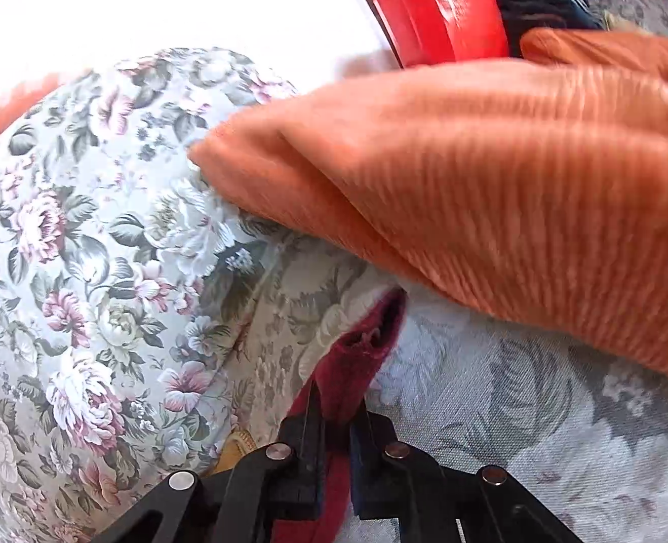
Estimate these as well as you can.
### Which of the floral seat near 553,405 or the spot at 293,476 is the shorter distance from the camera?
The spot at 293,476.

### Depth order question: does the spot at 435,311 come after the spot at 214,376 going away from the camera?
No.

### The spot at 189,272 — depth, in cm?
Approximately 29.7 cm.

